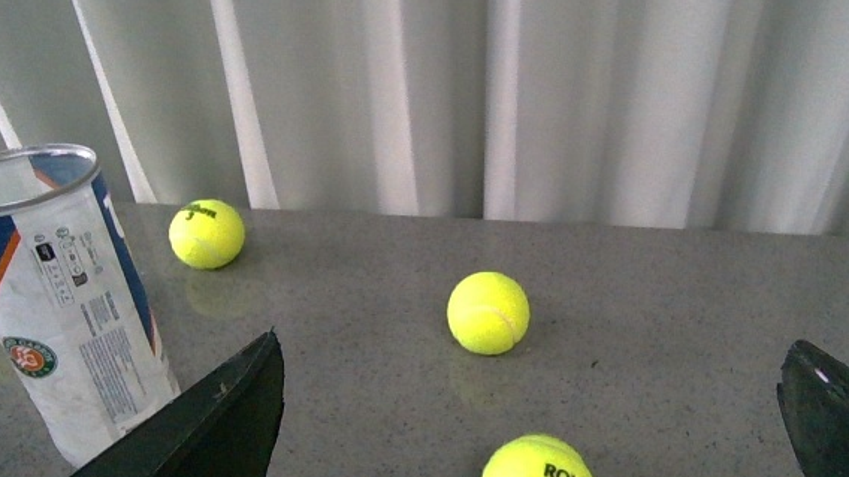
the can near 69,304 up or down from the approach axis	down
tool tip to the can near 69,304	0.313 meters
